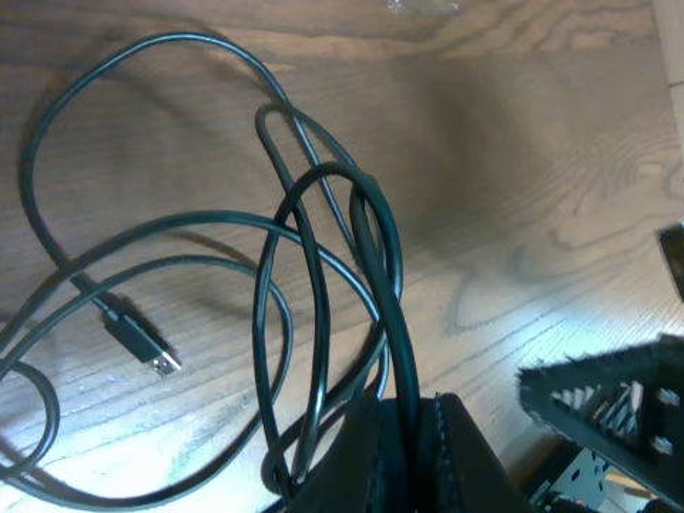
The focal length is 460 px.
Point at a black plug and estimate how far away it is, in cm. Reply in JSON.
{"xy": [130, 328], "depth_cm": 23.5}
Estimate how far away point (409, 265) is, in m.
0.357
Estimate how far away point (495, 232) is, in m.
0.426
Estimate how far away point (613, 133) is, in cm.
58.9
